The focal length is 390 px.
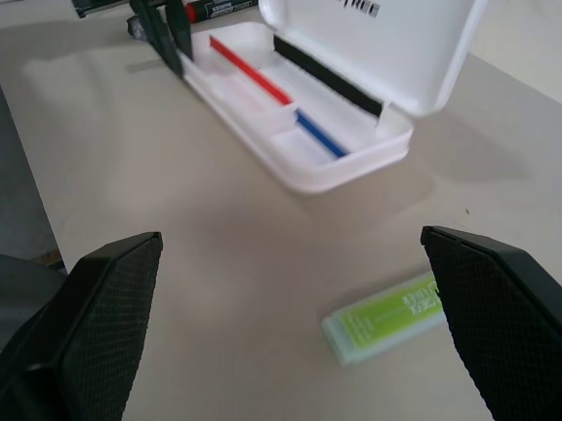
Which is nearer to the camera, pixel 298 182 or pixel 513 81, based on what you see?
pixel 298 182

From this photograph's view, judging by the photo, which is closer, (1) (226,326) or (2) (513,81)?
(1) (226,326)

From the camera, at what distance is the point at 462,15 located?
7.43 inches

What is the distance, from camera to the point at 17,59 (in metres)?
0.333

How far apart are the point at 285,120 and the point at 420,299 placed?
15.5 cm

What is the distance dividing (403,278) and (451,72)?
0.383ft

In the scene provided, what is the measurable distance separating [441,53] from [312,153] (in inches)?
3.85

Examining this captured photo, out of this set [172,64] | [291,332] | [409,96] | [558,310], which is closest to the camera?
[558,310]

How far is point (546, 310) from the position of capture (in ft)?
0.204

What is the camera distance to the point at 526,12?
1.411 feet

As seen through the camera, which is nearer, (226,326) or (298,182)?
(226,326)

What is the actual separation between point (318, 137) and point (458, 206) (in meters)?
0.102

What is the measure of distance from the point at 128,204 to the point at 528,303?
22.6 centimetres

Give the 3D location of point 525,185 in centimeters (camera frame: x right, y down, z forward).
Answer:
(16.7, -1.7, 26.7)

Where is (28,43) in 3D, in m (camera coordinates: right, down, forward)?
(-0.239, -0.159, 0.349)

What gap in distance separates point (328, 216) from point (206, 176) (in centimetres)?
8.5

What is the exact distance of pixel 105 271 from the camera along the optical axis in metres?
0.068

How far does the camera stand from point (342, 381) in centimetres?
18.3

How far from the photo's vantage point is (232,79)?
317 millimetres

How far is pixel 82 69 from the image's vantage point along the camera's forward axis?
32.6 cm

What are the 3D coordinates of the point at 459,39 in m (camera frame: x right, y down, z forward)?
(0.090, -0.087, 0.197)

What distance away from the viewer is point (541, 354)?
0.062m

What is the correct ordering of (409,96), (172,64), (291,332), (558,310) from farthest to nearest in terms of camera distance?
(172,64), (409,96), (291,332), (558,310)
